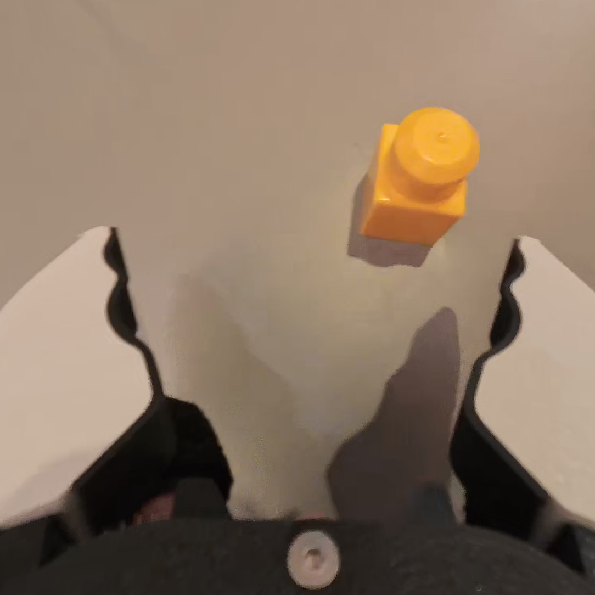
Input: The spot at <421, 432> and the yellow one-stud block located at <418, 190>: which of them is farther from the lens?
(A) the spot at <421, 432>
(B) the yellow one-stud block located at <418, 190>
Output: (A)
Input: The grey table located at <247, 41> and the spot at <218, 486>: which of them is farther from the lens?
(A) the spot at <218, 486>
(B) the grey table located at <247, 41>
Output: (B)
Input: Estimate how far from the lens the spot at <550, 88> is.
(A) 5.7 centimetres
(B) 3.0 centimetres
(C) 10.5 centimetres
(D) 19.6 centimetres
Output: (D)
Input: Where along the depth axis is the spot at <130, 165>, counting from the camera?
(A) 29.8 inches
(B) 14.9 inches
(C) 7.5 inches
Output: (C)
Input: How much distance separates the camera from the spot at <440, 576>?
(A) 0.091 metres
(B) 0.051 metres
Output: (B)
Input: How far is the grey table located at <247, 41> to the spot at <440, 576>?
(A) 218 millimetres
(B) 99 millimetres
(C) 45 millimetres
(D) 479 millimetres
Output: (A)
